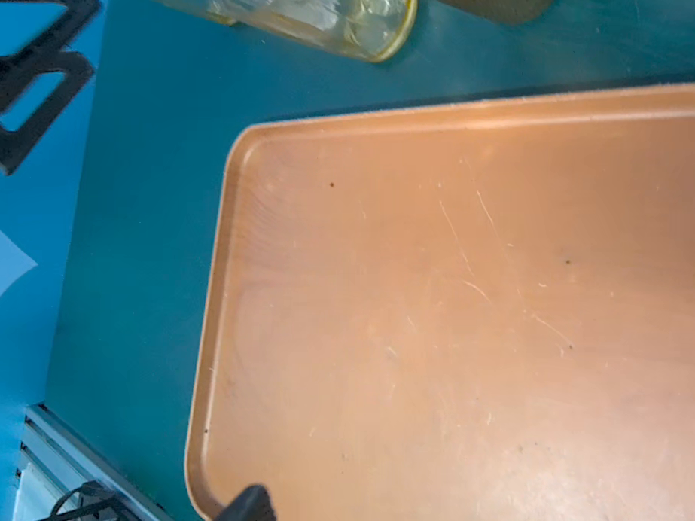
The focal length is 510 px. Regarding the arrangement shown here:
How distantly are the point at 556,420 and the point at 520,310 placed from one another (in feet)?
0.162

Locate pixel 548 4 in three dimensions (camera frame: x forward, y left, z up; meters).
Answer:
(0.239, -0.104, 0.125)

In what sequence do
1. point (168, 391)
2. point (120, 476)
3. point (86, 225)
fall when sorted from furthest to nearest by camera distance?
point (86, 225) > point (120, 476) > point (168, 391)

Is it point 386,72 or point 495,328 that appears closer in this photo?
point 495,328

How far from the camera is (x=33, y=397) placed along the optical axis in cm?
76.2

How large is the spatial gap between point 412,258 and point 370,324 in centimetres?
4.8

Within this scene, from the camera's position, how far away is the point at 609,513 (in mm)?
200

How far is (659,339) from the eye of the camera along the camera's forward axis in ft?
0.613

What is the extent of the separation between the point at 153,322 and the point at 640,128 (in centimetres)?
46.1

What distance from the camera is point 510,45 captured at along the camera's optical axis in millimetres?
256

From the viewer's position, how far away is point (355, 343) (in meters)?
0.324

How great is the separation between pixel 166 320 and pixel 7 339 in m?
0.321

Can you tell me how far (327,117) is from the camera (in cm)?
35.0

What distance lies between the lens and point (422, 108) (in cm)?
30.1

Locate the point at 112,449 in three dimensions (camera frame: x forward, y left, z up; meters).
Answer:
(0.576, 0.209, -0.165)

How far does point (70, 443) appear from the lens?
0.652 metres

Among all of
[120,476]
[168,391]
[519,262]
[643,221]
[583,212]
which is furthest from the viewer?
[120,476]

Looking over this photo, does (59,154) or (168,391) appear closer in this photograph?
(168,391)

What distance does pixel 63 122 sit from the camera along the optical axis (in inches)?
28.01

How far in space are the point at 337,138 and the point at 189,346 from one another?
0.226 m

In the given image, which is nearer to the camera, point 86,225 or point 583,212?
point 583,212

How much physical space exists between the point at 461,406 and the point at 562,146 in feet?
0.438

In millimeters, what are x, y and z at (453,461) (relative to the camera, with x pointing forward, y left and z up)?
(262, -57, -96)
